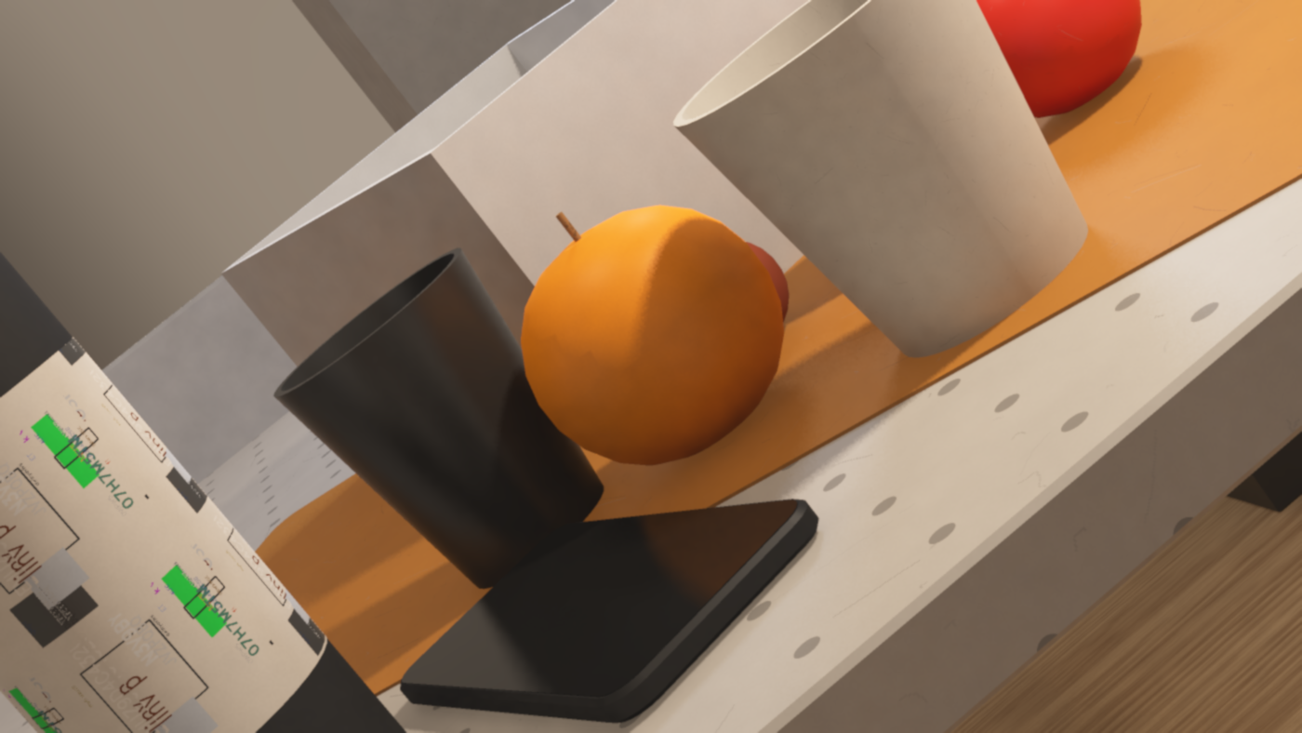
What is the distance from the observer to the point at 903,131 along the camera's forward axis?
53.9 cm

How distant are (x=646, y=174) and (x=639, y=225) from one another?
14.2 centimetres

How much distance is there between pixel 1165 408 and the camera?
449 millimetres

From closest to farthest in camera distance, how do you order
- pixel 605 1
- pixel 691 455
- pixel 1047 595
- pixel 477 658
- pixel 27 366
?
pixel 1047 595 < pixel 27 366 < pixel 477 658 < pixel 691 455 < pixel 605 1

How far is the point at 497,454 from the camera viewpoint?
652 millimetres

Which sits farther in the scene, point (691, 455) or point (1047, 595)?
point (691, 455)

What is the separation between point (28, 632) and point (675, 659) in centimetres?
17.3

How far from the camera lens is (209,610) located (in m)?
0.55

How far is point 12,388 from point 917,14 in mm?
254

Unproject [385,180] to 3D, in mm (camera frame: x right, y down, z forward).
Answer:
(-100, -70, 769)

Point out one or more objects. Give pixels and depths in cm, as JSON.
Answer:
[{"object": "cup", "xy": [445, 421], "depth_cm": 64.5}]

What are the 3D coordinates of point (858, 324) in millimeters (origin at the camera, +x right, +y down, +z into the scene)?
(66, -13, 652)

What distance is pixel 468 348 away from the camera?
0.65m

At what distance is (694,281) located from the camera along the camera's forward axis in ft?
1.99

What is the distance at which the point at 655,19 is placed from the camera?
2.520ft

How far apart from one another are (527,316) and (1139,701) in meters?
1.51

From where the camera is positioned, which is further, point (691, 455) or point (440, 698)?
point (691, 455)

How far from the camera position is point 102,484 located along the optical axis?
1.758ft
